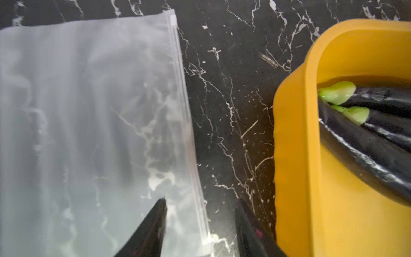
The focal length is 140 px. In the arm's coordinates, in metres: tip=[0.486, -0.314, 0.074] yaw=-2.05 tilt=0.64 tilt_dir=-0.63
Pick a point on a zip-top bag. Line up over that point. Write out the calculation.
Zip-top bag: pixel (89, 111)
Going straight down, the gripper lands at: (195, 186)
Offset right in the picture ≈ -0.111 m
Offset up in the picture ≈ 0.072 m
Picture right, in the arm's axes = (cos(yaw), sin(yaw)) = (cos(-2.05), sin(-2.05)) = (-0.461, -0.887)
Picture up, in the arm's axes = (-sin(yaw), cos(yaw)) = (0.887, -0.461)
Move = offset right · picture right + offset up · picture up = -0.111 · (-0.461, -0.887) + 0.072 · (0.887, -0.461) = (0.115, 0.065) m
Goal = tip + move = (0.486, -0.314) + (0.115, 0.065) = (0.601, -0.249) m
Length of the move = √(0.115² + 0.065²) = 0.132 m
Already lined up (within 0.02 m)? 0.132 ≥ 0.02, so no
